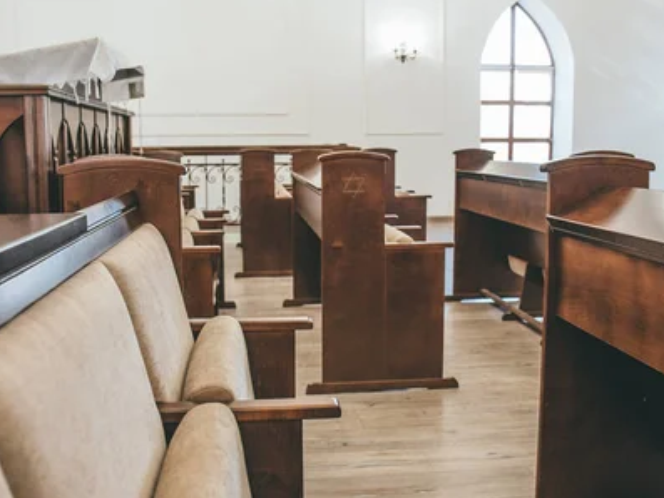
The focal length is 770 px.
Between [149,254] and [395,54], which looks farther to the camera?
[395,54]

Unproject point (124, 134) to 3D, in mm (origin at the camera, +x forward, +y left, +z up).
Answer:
(5418, 1463, 808)

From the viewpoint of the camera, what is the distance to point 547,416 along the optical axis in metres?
2.08

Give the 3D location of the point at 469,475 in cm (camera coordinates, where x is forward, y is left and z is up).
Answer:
(257, -45, -75)

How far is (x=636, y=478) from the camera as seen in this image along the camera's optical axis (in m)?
2.13

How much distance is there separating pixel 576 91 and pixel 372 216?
7.33 m

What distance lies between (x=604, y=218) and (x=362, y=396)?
1726mm

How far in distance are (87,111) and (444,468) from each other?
2352 mm

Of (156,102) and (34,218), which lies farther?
(156,102)

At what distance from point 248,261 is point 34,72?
10.2 ft

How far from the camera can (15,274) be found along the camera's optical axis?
1.00 metres

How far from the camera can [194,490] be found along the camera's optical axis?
3.55 ft

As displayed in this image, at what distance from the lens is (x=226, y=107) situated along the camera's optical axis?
9217 mm

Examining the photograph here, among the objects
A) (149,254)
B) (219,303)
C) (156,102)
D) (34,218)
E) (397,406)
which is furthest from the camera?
(156,102)

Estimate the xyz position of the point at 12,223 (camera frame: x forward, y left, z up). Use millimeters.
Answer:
(1334, 555, 45)

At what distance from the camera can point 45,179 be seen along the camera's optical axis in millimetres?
2652

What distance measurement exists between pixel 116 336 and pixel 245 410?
0.41 m

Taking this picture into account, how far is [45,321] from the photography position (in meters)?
0.93

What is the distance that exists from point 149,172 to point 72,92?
65.6 inches

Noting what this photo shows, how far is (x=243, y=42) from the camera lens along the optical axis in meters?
9.15

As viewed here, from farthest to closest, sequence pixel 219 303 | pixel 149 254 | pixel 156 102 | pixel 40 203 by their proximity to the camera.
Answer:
pixel 156 102
pixel 219 303
pixel 40 203
pixel 149 254

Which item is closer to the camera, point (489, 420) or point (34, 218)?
point (34, 218)

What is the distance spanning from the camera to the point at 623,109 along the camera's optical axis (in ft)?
32.8
